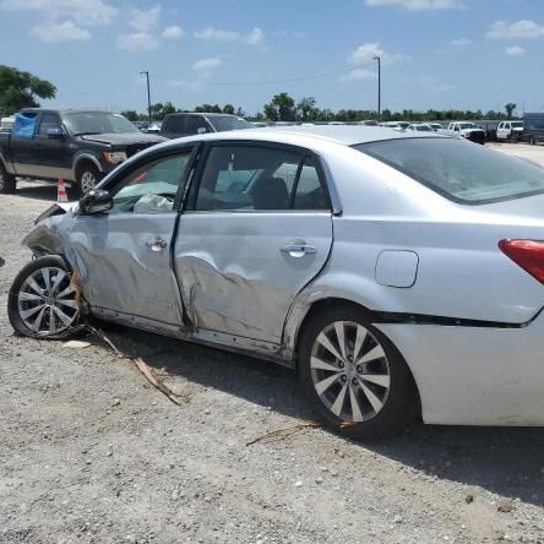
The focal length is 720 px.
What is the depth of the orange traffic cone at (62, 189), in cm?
1101.6
